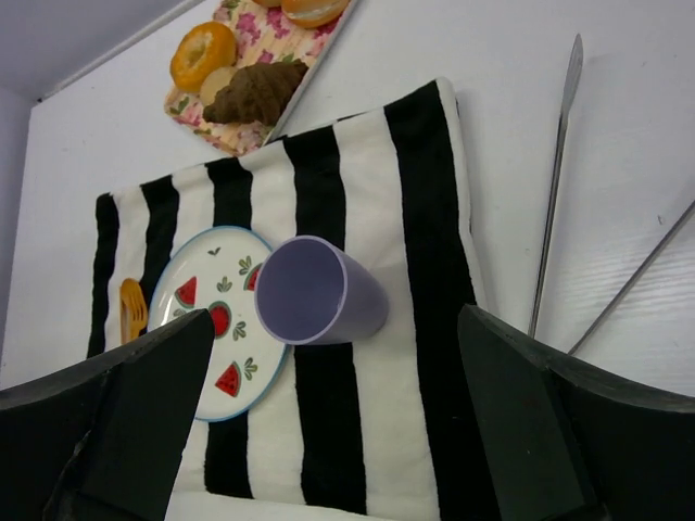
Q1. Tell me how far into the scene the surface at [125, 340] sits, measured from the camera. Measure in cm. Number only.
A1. 53.2

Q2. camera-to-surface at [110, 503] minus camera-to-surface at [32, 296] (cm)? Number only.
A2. -58.7

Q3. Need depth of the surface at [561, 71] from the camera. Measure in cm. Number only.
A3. 35.1

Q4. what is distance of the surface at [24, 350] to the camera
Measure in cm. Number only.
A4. 65.3

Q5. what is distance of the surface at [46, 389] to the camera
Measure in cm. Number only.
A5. 8.1

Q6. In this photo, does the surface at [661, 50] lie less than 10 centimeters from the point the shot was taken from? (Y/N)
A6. N.

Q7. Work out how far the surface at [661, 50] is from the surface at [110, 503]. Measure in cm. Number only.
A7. 42.1

